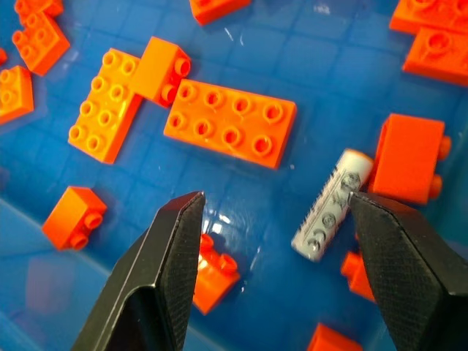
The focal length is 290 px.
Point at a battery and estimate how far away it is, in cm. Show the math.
Pixel: (316, 233)
Endpoints: (303, 255), (362, 154)
Size in the image = √((362 − 303)² + (255 − 154)²) = 117 px
Physical size ≈ 4.8 cm
Depth = focal length × physical size / size in the image = 290 × 4.8 / 117 = 11.9 cm
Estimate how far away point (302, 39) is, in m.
0.145
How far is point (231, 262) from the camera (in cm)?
13.6
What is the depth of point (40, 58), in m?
0.201
